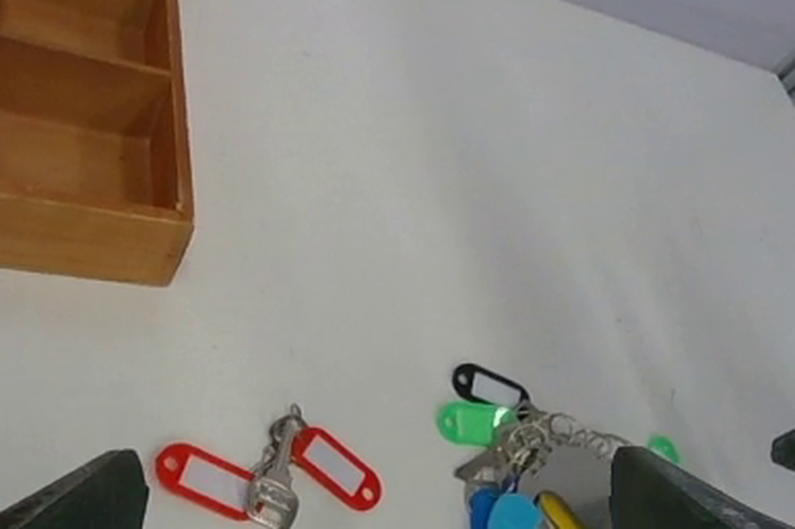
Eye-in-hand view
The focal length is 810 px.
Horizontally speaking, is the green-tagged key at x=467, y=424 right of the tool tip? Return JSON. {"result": true}
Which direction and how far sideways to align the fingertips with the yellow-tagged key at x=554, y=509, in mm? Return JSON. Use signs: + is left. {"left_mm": -88}
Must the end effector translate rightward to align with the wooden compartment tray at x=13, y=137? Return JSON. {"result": false}
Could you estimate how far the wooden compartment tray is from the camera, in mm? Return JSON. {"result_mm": 374}
